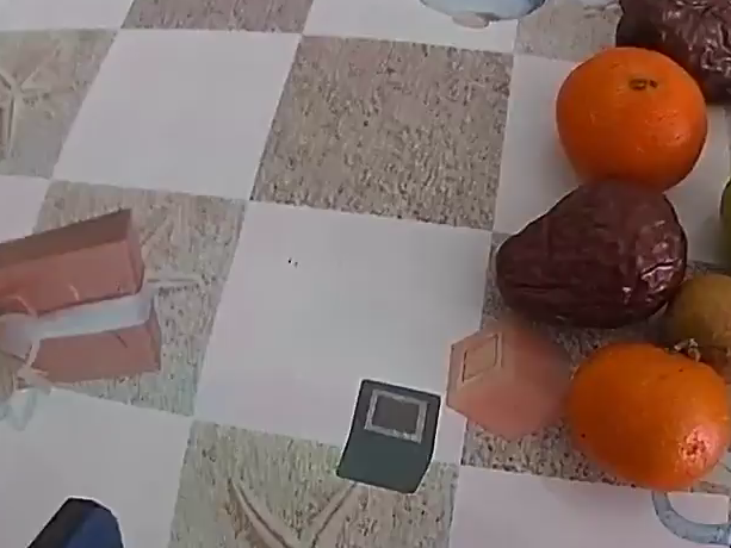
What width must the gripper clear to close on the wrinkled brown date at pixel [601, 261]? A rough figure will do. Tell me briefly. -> I'd say 0.04 meters.
